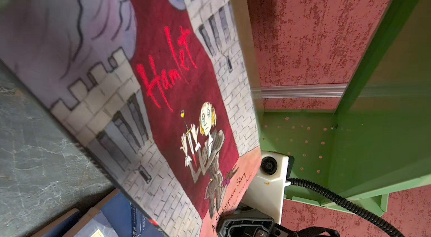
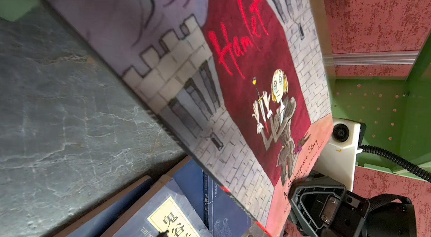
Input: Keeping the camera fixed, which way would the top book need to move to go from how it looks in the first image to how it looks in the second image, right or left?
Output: Right
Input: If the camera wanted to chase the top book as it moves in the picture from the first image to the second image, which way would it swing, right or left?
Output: Right
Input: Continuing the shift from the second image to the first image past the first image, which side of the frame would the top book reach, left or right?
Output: Left
